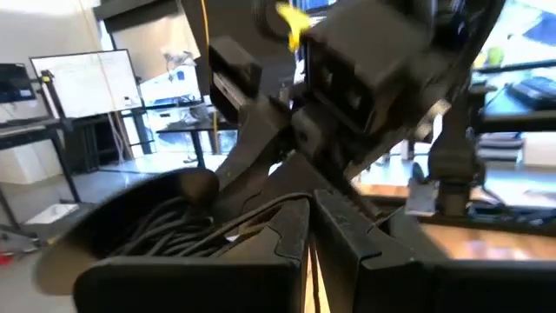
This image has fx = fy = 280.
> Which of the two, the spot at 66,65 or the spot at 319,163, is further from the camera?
the spot at 66,65
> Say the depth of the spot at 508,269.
3 centimetres
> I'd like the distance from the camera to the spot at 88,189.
344 centimetres
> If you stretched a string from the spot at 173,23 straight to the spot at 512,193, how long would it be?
402 centimetres
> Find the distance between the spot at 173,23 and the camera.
363 centimetres
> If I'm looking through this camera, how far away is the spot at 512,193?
57 centimetres
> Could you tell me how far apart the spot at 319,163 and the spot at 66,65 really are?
437 centimetres
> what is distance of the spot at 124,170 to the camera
402 centimetres
